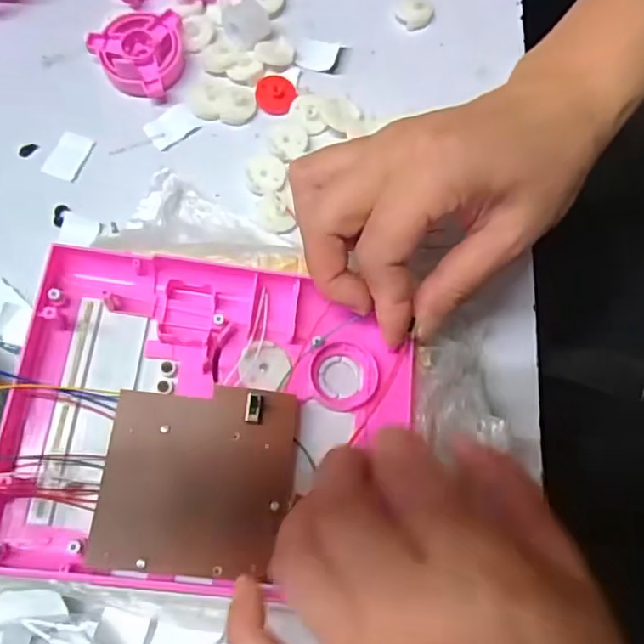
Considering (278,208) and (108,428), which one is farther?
(278,208)

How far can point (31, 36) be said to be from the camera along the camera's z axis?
13.98 inches

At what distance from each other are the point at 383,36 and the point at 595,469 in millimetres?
271

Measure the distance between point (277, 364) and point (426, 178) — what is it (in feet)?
0.341

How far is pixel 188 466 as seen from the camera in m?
0.236

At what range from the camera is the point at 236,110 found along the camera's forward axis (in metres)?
0.337

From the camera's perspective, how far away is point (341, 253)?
242mm

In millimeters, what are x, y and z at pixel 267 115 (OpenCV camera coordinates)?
(-32, -119, 338)

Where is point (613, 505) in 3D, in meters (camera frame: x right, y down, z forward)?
(0.139, 0.088, 0.284)

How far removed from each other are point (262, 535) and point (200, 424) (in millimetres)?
50

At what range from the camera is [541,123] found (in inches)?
8.74

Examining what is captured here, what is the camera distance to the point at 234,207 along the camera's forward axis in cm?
32.2

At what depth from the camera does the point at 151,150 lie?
0.333m

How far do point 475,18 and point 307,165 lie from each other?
187 millimetres

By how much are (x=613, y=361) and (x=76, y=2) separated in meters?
0.377

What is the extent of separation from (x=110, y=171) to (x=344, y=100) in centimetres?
13.9

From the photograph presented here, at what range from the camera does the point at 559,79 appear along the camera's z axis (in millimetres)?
237

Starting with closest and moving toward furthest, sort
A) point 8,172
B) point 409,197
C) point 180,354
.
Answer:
1. point 409,197
2. point 180,354
3. point 8,172

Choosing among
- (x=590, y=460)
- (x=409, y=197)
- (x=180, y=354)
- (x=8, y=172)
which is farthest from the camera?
(x=8, y=172)

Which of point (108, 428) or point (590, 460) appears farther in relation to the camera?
point (590, 460)

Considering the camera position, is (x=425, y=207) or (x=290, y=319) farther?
(x=290, y=319)

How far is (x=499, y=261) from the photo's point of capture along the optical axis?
0.239 m

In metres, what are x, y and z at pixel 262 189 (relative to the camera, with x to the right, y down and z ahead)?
(-0.033, -0.073, 0.321)
